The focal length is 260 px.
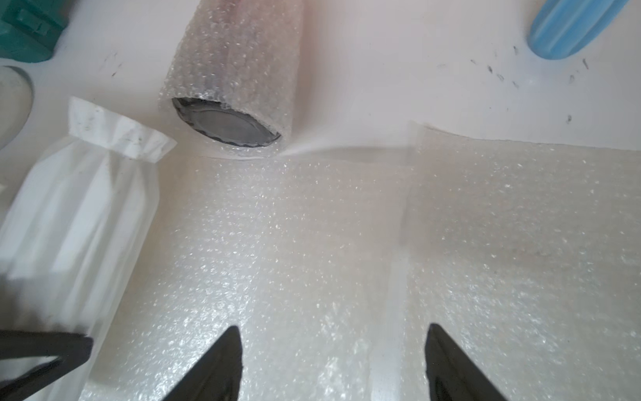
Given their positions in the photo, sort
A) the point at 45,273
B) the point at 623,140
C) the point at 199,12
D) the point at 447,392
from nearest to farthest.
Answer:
the point at 447,392 < the point at 45,273 < the point at 199,12 < the point at 623,140

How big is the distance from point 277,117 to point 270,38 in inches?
2.71

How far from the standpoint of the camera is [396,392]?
0.232 metres

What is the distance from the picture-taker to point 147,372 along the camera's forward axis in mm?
262

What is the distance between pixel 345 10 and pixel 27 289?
1.305 ft

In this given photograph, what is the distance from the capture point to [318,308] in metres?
0.255

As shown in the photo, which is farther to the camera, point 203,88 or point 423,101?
point 423,101

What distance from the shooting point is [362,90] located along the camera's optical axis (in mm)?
304

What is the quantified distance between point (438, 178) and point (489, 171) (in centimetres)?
5.1

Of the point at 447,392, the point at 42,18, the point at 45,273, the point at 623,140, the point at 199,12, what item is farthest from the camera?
the point at 42,18

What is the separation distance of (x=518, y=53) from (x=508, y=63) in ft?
0.057

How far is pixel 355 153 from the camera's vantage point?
28.6 centimetres

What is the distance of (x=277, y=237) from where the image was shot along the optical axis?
0.275m

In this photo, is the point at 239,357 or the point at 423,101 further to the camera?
the point at 423,101

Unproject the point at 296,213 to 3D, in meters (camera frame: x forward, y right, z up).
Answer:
(0.278, -0.024, -0.013)

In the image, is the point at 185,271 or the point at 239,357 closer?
the point at 239,357

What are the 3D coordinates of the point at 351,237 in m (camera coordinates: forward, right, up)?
(0.266, 0.032, -0.034)

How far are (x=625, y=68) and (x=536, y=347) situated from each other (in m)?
0.298

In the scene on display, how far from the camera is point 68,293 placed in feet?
0.640

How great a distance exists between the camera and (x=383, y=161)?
0.919 feet

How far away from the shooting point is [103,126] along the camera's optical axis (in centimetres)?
20.0

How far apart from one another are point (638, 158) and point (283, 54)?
0.363m

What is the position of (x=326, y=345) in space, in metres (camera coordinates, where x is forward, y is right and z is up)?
(0.247, 0.006, -0.125)
